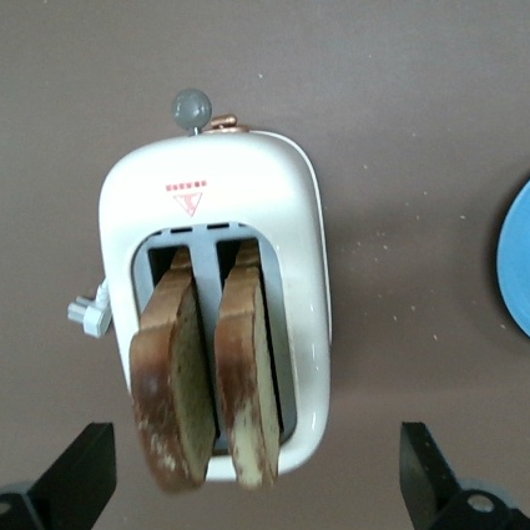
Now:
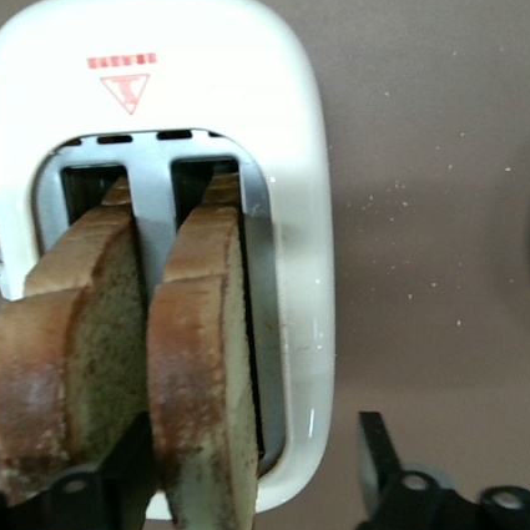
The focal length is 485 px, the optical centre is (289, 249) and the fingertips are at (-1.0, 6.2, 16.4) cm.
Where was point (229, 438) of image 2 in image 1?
[260, 405]
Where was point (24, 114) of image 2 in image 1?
[127, 218]
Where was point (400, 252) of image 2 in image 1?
[385, 284]
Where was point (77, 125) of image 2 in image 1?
[159, 223]
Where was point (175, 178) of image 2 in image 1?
[218, 252]
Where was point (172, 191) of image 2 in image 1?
[217, 259]
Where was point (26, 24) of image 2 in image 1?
[127, 167]
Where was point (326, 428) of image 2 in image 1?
[325, 413]
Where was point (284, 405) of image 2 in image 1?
[294, 395]
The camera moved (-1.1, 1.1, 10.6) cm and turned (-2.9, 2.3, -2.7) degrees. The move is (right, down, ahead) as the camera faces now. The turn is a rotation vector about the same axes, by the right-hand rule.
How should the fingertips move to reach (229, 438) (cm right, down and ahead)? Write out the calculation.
Match in image 1: (260, 405)
Lens distortion: small
Without the rotation = (260, 405) rotated by (2.9, -2.3, 2.7) degrees = (234, 377)
Shift in y = 377 − 438 = -61 px
Pixels from centre = 377 − 249 = 128 px
Depth = (focal length × move down − pixels from centre × move ahead) ÷ shift = (485 × 1.1 − 128 × 10.6) ÷ (-61) = (533.5 − 1356.8) ÷ (-61) = -823.3 ÷ (-61) = 13.5 cm
Right of the camera = (x − centre x) × depth ÷ focal length = (229 − 289) × 13.5 ÷ 485 = -1.7 cm
Down from the camera = (y − centre y) × depth ÷ focal length = (438 − 249) × 13.5 ÷ 485 = 5.3 cm
From the fingertips = (right, down, depth) − fingertips = (-1.7, 5.3, 13.5) − (-1.0, 6.2, 16.4) = (-0.7, -0.9, -2.9) cm
Between the fingers? maybe
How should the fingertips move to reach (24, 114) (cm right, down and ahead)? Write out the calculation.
Match in image 1: (127, 218)
Lens distortion: small
Without the rotation = (127, 218) rotated by (2.9, -2.3, 2.7) degrees = (106, 184)
Shift in x = 106 − 24 = 82 px
Pixels from centre = 106 − 289 = -183 px
Depth = (focal length × move right − pixels from centre × move ahead) ÷ shift = (485 × (-1.1) − (-183) × 10.6) ÷ 82 = (-533.5 − (-1939.8)) ÷ 82 = 1406.3 ÷ 82 = 17.1 cm
Right of the camera ≈ -9.4 cm
Down from the camera ≈ -4.9 cm
From the fingertips = (right, down, depth) − fingertips = (-9.4, -4.9, 17.1) − (-1.0, 6.2, 16.4) = (-8.4, -11.1, 0.7) cm
Between the fingers? no
